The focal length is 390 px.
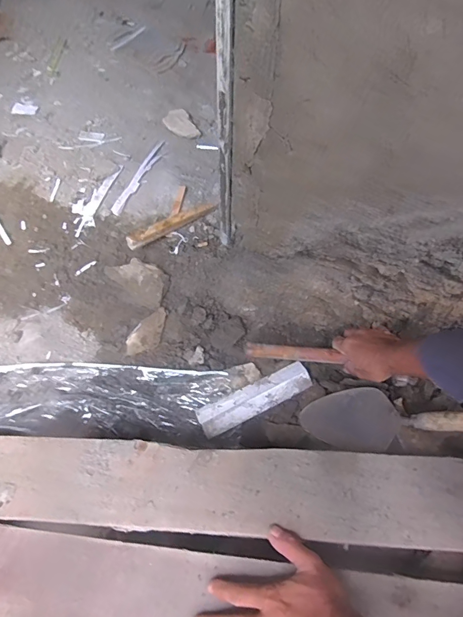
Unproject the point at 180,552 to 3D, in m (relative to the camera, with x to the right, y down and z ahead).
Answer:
(-0.068, 0.325, 0.518)

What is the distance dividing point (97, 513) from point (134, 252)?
50.1 centimetres

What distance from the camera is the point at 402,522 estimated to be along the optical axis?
1.653 ft

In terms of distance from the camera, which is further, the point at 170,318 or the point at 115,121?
the point at 115,121

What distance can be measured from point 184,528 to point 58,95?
123.1 centimetres

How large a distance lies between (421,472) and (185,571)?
340 millimetres

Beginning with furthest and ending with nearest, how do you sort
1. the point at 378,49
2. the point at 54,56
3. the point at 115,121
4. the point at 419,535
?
the point at 54,56 → the point at 115,121 → the point at 419,535 → the point at 378,49

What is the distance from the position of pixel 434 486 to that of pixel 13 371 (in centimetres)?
72.2

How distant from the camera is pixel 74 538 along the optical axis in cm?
53.3

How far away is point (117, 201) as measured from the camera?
89.5 centimetres

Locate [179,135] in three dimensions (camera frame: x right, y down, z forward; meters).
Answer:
(-0.139, -0.466, 1.048)

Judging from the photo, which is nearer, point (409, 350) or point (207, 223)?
point (409, 350)

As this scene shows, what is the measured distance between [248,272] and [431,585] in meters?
0.523

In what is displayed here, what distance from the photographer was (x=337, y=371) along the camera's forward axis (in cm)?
73.3

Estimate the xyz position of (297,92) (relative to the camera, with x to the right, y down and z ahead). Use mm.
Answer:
(70, -228, 411)

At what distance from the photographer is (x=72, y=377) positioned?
2.389 ft

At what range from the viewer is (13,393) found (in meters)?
0.707

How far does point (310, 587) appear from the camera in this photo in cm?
44.9

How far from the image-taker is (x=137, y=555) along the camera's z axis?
0.518m

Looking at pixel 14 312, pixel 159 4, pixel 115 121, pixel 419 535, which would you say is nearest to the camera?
pixel 419 535

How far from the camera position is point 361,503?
0.516 m

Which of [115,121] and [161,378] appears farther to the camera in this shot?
[115,121]

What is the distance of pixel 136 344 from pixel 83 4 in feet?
4.784
